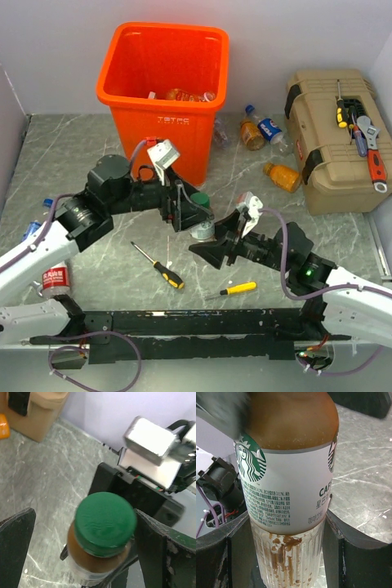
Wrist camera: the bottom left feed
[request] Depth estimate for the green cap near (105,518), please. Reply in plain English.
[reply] The depth of the green cap near (105,518) is 11.0 centimetres.
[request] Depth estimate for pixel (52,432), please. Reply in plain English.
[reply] The depth of pixel (52,432) is 60.9 centimetres.
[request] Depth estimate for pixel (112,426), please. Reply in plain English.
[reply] The depth of pixel (112,426) is 70.0 centimetres.
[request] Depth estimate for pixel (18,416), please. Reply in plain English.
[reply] The depth of pixel (18,416) is 47.3 centimetres.
